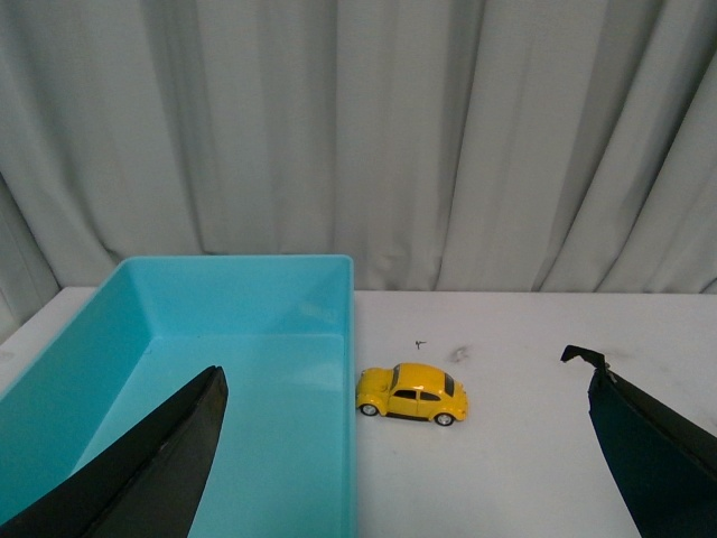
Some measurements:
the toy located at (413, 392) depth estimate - 40.3 centimetres
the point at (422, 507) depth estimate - 34.6 centimetres
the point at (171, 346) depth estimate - 50.5 centimetres
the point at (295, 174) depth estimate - 49.9 centimetres
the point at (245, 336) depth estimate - 52.0 centimetres
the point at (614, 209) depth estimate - 52.1 centimetres
